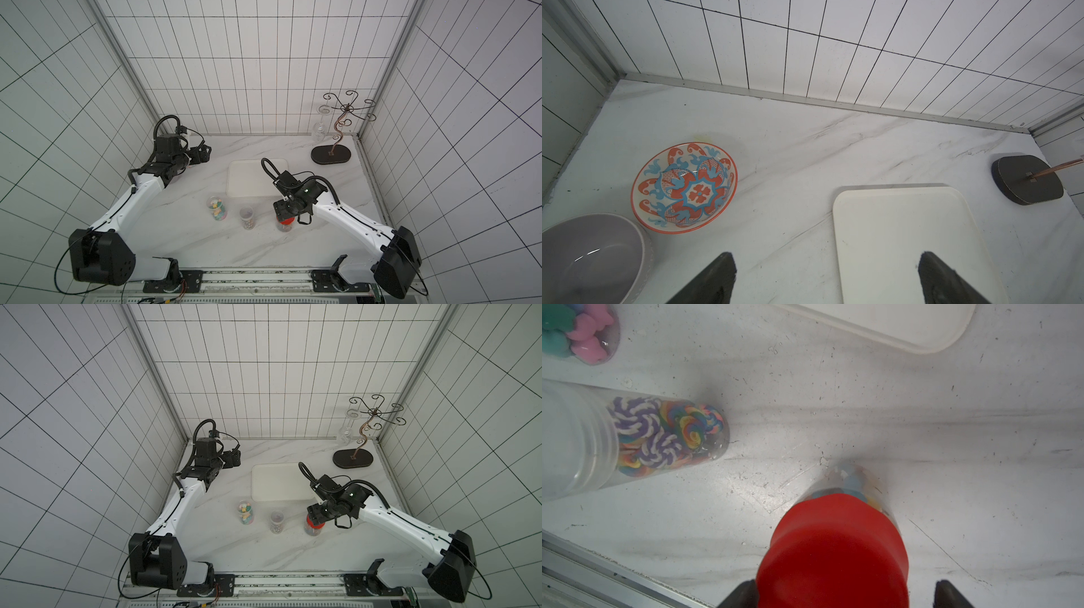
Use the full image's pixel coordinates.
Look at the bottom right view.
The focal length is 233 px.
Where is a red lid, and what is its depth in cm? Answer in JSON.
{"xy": [833, 577], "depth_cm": 8.2}
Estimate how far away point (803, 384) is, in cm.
21.1
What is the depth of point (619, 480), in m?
0.131
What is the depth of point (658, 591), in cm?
25.3
